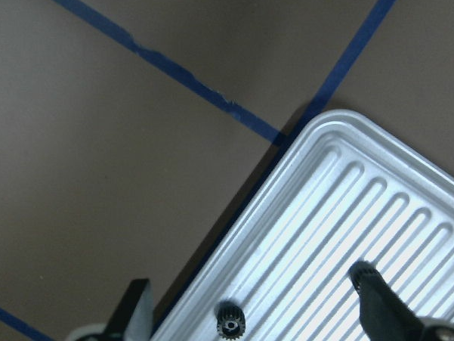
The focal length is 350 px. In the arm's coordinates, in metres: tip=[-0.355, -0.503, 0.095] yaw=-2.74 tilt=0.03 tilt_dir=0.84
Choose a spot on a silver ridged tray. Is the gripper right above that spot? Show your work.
Silver ridged tray: pixel (347, 228)
Spot straight below the gripper: (247, 221)
Offset right in the picture ≈ 0.073 m
Offset up in the picture ≈ -0.006 m
Picture right, in the arm's axes = (cos(yaw), sin(yaw)) = (cos(-2.74), sin(-2.74)) = (-0.920, -0.391)
Picture up, in the arm's axes = (-sin(yaw), cos(yaw)) = (0.391, -0.920)
Move = offset right × picture right + offset up × picture up = 0.073 × (-0.920, -0.391) + (-0.006) × (0.391, -0.920) = (-0.070, -0.023) m
Goal = tip + move = (-0.355, -0.503) + (-0.070, -0.023) = (-0.425, -0.526) m
Distance to move = √((-0.070)² + (-0.023)²) = 0.074 m
Lined up (within 0.02 m)? 0.074 ≥ 0.02, so no
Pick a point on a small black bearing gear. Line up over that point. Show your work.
Small black bearing gear: pixel (230, 327)
Spot straight below the gripper: (247, 221)
Offset right in the picture ≈ -0.015 m
Offset up in the picture ≈ -0.082 m
Picture right, in the arm's axes = (cos(yaw), sin(yaw)) = (cos(-2.74), sin(-2.74)) = (-0.920, -0.391)
Picture up, in the arm's axes = (-sin(yaw), cos(yaw)) = (0.391, -0.920)
Move = offset right × picture right + offset up × picture up = -0.015 × (-0.920, -0.391) + (-0.082) × (0.391, -0.920) = (-0.018, 0.081) m
Goal = tip + move = (-0.355, -0.503) + (-0.018, 0.081) = (-0.373, -0.422) m
Distance to move = √((-0.018)² + 0.081²) = 0.083 m
Already lined up (within 0.02 m)? 0.083 ≥ 0.02, so no
